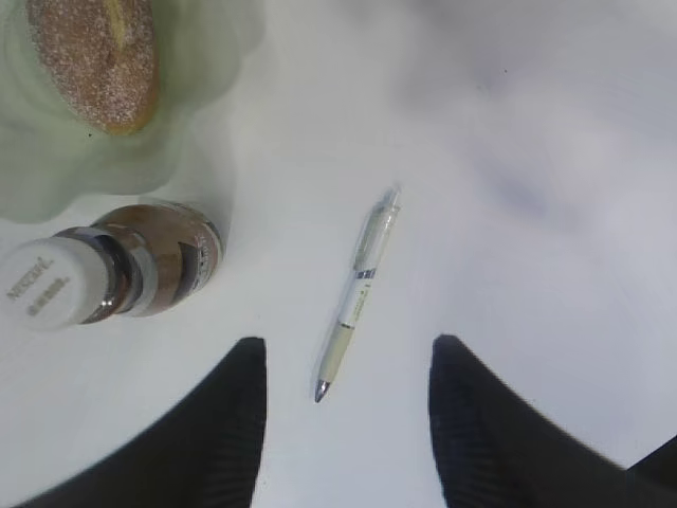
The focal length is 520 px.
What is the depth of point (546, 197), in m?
0.344
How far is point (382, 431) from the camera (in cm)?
34.9
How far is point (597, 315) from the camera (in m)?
0.349
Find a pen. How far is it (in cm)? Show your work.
Pixel: (358, 295)
Endpoints: (314, 399), (391, 189)
Size in pixels = sqrt((391 - 314)^2 + (399 - 189)^2) = 224 px
Actual size: about 14.6 cm
Distance = focal length * actual size / size in pixels = 520 * 14.6 / 224 = 33.9 cm
